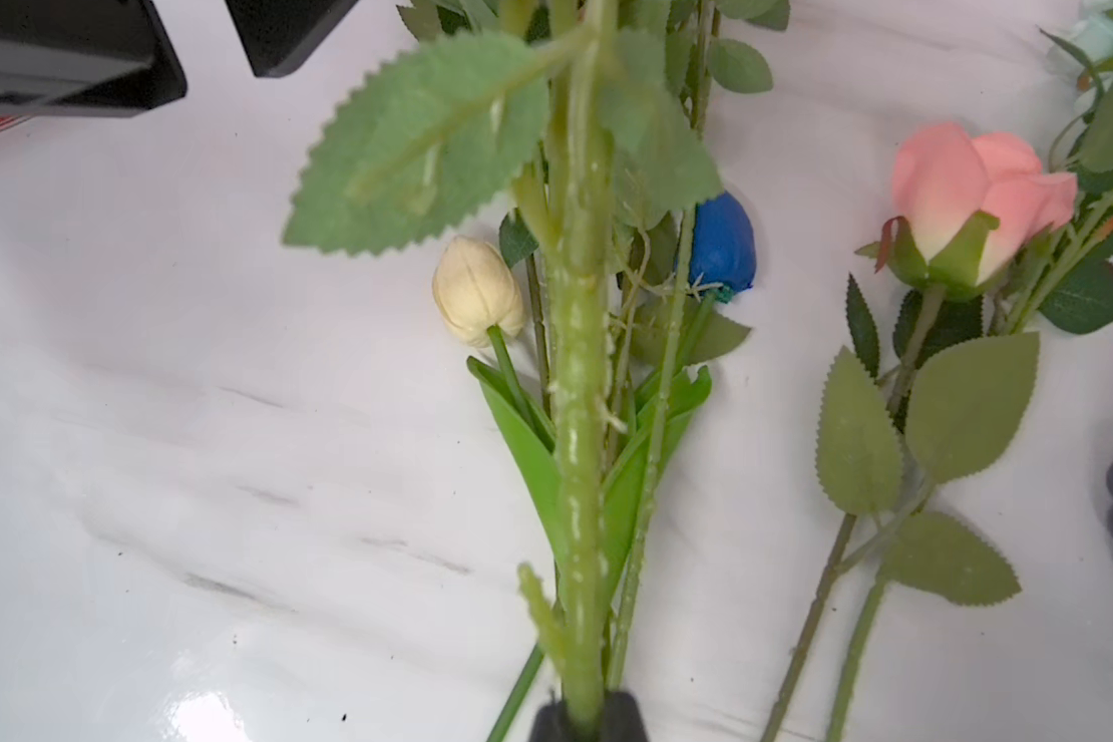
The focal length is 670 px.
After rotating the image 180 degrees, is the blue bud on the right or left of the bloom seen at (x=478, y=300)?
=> left
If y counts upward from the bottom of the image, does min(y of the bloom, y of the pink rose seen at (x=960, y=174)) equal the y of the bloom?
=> yes
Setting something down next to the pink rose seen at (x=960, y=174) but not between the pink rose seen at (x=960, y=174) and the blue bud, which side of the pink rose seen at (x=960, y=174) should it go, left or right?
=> right
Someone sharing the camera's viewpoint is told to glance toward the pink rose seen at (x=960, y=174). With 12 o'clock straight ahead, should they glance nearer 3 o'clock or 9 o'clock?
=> 3 o'clock
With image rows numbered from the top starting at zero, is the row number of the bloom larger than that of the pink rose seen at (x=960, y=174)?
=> yes
